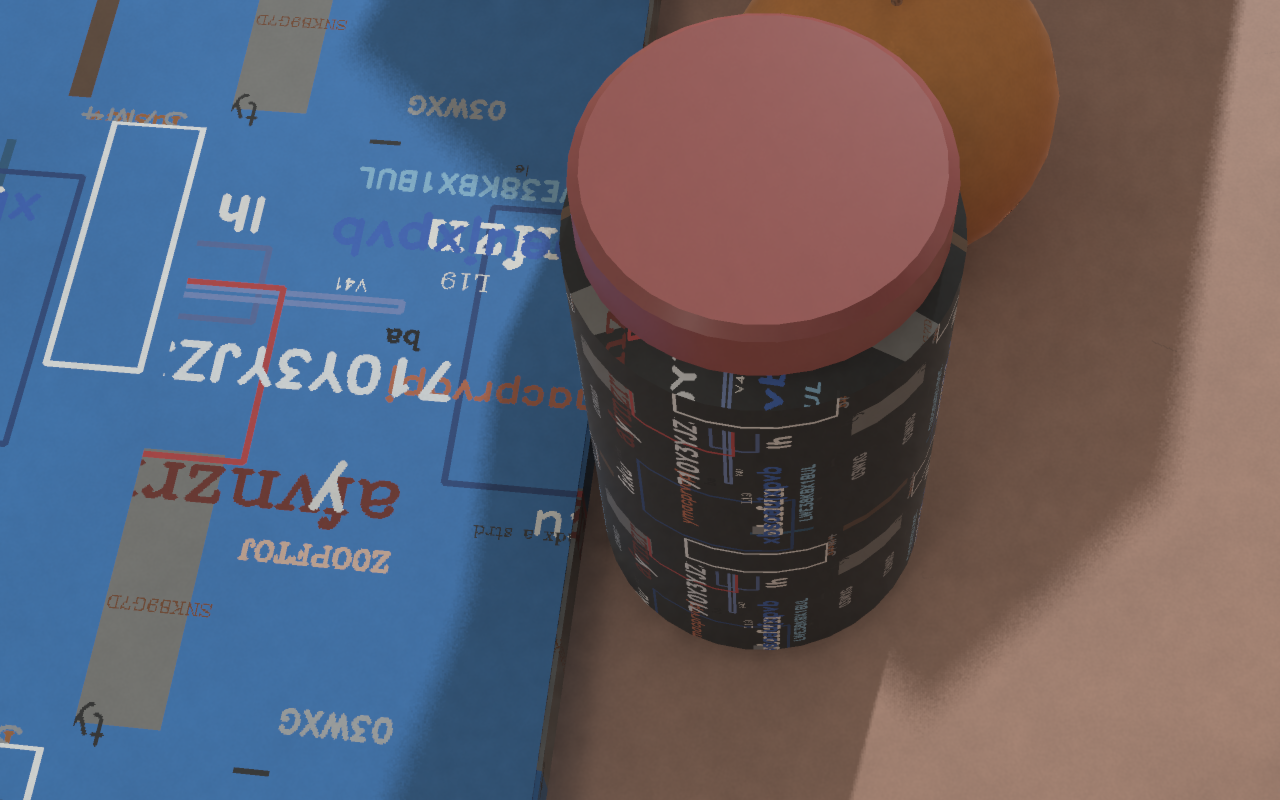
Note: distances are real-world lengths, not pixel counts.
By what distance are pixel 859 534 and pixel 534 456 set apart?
87 millimetres

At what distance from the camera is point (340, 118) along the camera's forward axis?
48.3 cm

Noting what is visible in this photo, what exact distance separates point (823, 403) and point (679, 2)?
0.699 ft

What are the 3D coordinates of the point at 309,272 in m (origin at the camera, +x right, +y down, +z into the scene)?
(-0.076, -0.029, 0.463)

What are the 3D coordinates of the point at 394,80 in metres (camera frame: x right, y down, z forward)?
(-0.060, -0.078, 0.487)

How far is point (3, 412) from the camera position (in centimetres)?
45.1

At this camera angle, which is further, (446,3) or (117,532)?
(446,3)

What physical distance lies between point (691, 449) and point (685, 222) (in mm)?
44

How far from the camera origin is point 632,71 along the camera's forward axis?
1.091 ft

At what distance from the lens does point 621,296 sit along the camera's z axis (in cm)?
31.7

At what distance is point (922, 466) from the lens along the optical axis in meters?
0.386

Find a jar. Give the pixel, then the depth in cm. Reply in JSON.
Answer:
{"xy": [763, 319], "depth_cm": 31.0}

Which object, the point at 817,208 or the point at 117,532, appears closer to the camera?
the point at 817,208

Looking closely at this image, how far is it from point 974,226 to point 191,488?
18.1 centimetres

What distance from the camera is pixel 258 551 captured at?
432mm

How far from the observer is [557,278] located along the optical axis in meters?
0.459

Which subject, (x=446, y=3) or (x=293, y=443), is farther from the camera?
(x=446, y=3)

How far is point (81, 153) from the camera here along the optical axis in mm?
482
